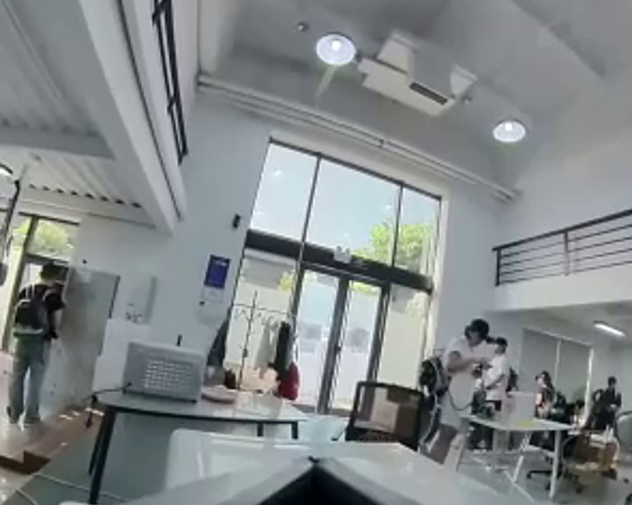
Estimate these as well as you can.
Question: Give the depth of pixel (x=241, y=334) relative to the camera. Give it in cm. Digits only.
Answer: 454.3

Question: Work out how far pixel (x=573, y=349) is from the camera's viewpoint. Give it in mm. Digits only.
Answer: 5403

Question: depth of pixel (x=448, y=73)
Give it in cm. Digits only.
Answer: 431.0

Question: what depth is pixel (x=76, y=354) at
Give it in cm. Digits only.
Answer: 344.8

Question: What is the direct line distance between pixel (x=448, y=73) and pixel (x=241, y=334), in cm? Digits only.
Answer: 488.9

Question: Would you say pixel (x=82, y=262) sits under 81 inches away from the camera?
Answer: no

